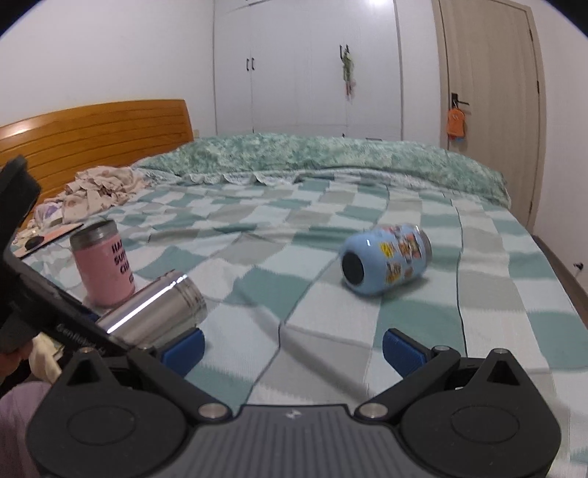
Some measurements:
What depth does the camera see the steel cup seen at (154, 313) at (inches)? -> 8.8 in.
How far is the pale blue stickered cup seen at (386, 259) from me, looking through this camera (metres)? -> 0.317 m.
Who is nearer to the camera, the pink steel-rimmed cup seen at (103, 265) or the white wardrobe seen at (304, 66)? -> The pink steel-rimmed cup.
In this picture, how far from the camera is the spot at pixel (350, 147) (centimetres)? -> 99.1 cm.
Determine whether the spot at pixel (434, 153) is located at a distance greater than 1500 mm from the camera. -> No.
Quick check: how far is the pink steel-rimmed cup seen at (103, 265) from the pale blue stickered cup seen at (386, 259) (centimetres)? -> 37.5 cm.
